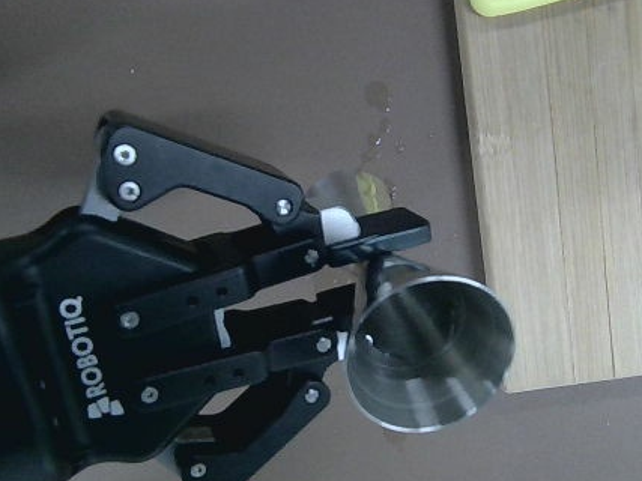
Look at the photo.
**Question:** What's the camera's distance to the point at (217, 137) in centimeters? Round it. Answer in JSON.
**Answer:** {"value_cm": 40}

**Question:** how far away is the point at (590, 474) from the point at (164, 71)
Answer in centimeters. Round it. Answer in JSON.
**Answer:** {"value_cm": 35}

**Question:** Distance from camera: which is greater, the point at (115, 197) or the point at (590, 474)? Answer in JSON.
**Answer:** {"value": "point at (590, 474)"}

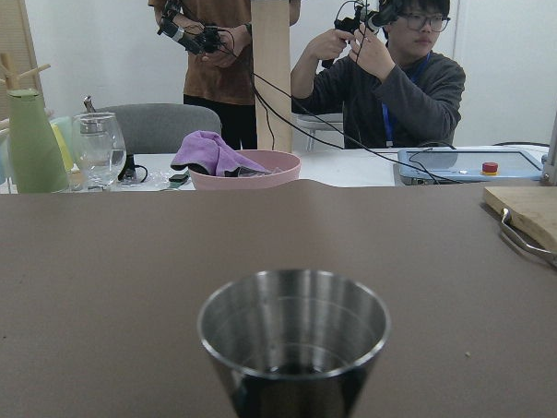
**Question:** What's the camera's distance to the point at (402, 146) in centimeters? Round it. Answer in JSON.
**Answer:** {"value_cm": 135}

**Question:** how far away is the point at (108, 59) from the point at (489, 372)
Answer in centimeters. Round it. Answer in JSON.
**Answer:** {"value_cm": 248}

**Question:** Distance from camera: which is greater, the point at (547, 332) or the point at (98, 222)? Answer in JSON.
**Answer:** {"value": "point at (98, 222)"}

